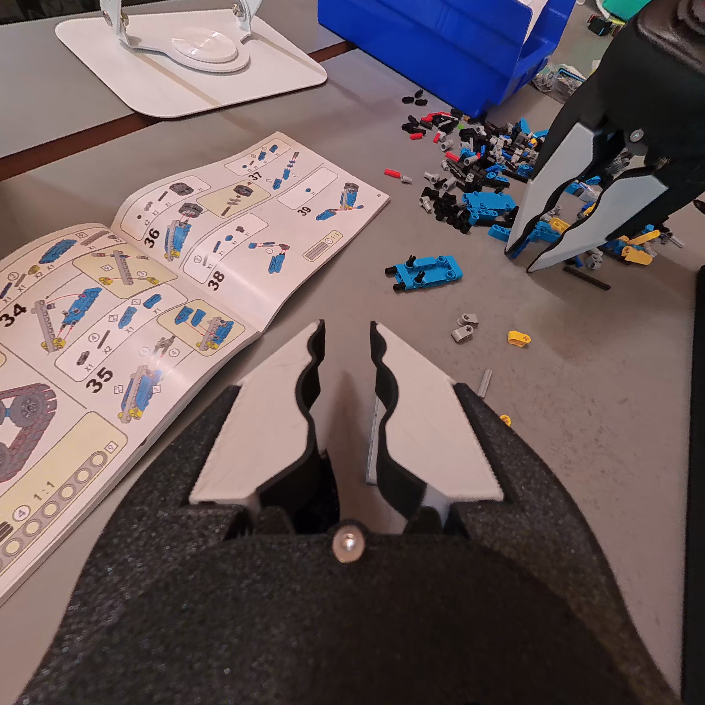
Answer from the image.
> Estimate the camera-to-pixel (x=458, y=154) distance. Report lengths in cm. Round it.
34 cm
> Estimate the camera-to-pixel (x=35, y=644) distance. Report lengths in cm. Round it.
11 cm
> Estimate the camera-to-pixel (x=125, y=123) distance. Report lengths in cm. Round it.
25 cm
